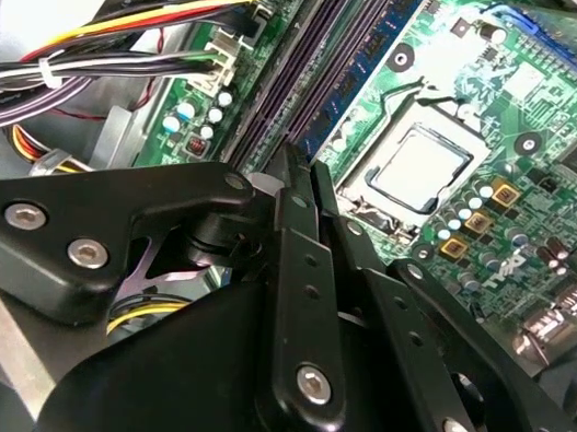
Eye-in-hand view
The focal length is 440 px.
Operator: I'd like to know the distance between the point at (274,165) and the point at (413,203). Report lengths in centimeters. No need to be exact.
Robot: 8 centimeters
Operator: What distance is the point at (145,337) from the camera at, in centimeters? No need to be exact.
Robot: 7 centimeters
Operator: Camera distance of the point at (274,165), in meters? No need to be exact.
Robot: 0.17 meters
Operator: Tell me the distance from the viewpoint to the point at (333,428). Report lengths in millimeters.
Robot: 62 millimeters
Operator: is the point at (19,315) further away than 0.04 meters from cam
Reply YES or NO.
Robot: YES
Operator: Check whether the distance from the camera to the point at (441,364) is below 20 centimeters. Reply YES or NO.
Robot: YES
